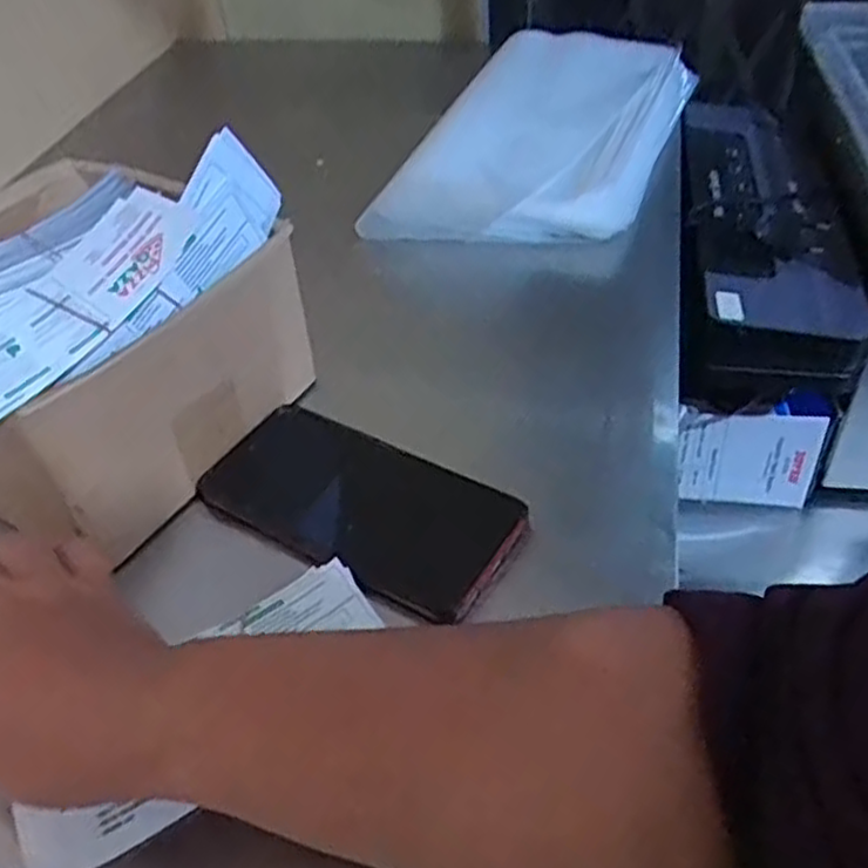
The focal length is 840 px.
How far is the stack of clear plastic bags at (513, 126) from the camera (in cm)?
70.8
